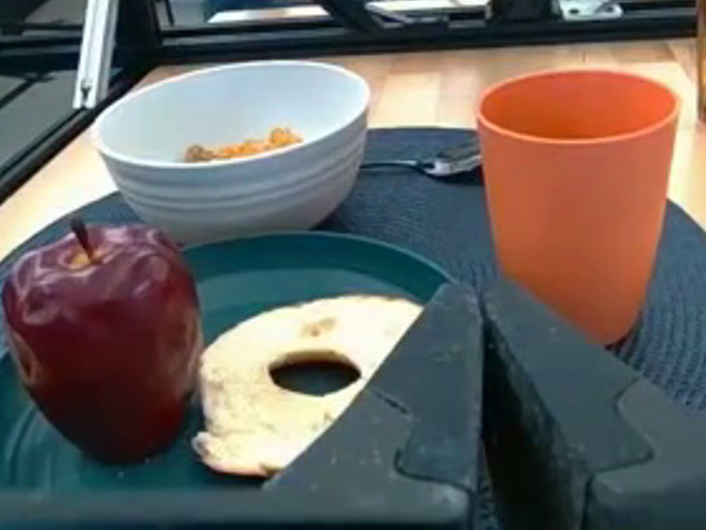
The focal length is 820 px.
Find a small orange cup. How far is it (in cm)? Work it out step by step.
Pixel: (594, 192)
Edge pixels: (485, 190), (661, 215)
Span in pixels = sqrt((661 - 485)^2 + (215 - 190)^2) = 178 px
Physical span ≈ 6.7 cm
Depth = focal length * physical span / span in pixels = 820 * 6.7 / 178 = 30.9 cm
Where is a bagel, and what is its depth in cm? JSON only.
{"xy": [270, 420], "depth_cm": 29.2}
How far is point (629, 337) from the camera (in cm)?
34.5
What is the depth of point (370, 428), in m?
0.067
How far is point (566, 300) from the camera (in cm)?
32.1
